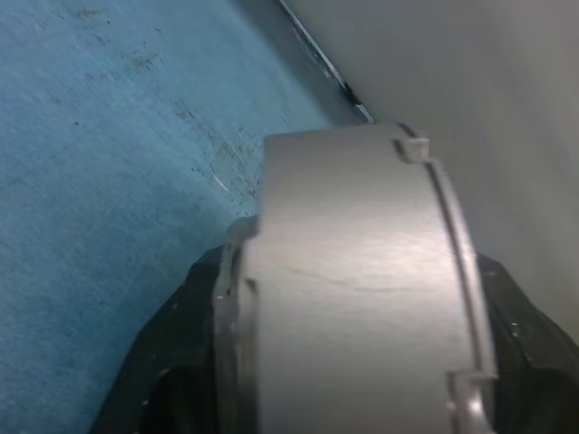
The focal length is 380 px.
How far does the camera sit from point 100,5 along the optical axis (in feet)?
0.547

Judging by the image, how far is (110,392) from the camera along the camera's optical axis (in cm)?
6.3

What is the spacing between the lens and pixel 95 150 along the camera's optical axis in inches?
4.57

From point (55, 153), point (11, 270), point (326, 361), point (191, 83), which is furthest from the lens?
point (191, 83)

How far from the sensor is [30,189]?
9.3 cm

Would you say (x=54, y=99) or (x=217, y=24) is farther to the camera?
(x=217, y=24)

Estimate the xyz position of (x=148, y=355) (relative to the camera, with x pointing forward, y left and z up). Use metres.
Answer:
(0.067, 0.025, -0.025)

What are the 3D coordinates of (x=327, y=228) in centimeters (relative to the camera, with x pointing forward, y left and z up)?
(6.4, -0.7, -0.2)

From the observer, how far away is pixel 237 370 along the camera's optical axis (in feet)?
0.197

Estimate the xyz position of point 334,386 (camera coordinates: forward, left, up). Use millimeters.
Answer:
(56, -7, -25)

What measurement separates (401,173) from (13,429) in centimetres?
8.2

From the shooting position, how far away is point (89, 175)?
0.109 metres

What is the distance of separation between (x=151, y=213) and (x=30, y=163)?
0.035 m

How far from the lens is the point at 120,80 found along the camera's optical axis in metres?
0.147

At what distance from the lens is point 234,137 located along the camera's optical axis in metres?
0.200

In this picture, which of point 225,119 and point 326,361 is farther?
point 225,119

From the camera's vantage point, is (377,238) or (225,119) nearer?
(377,238)

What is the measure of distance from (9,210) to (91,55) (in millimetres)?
82

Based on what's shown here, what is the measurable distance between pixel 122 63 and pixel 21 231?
9.7 centimetres

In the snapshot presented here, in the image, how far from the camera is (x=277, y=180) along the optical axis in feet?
0.234

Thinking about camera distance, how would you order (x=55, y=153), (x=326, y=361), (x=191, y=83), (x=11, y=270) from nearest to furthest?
(x=326, y=361)
(x=11, y=270)
(x=55, y=153)
(x=191, y=83)

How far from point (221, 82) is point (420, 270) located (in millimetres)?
198
